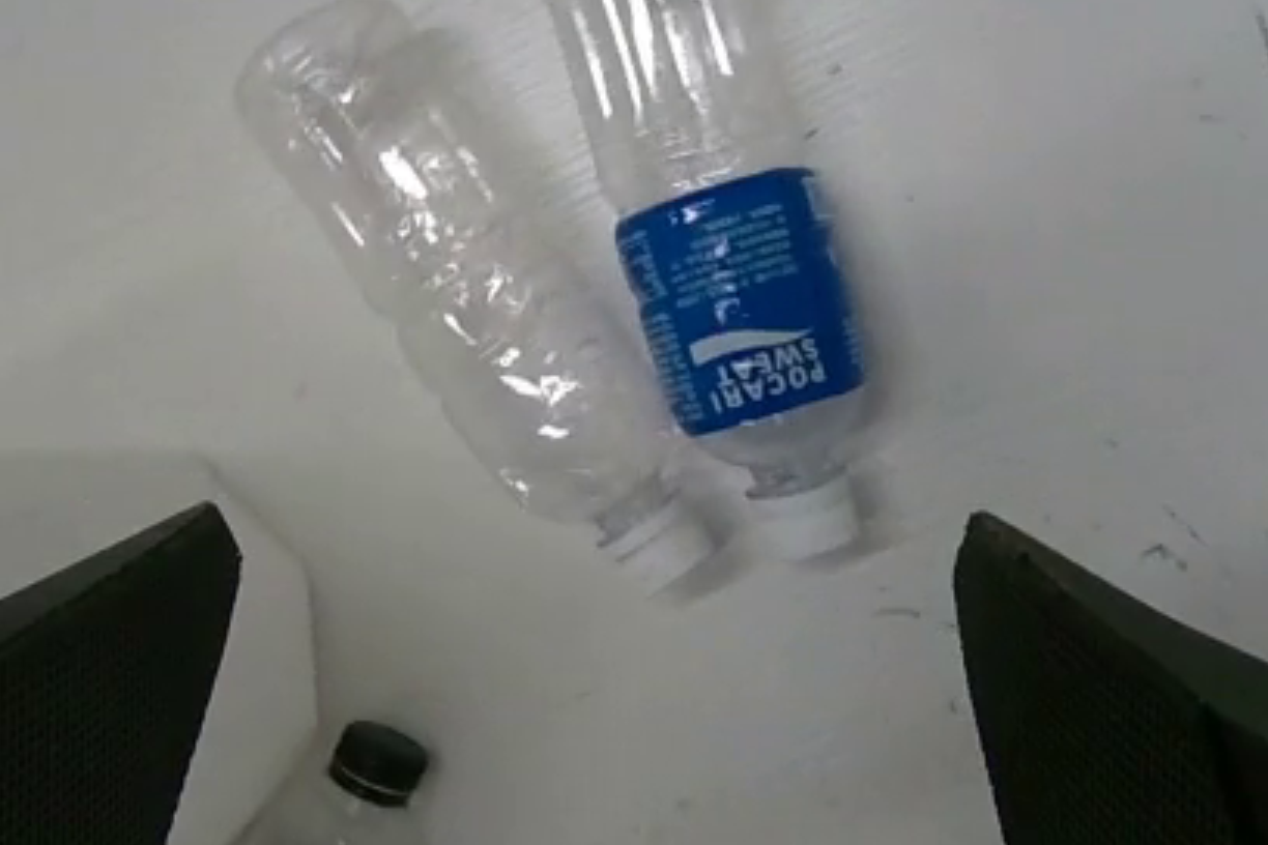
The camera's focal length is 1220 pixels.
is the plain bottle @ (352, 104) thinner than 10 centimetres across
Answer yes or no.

Yes

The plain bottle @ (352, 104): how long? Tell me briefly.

Looks like 22.9 centimetres.

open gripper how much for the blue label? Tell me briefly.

Just about 5.8 centimetres.

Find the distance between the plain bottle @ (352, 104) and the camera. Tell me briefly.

About 42.1 centimetres from the camera.

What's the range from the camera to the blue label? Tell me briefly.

About 34.2 centimetres from the camera.

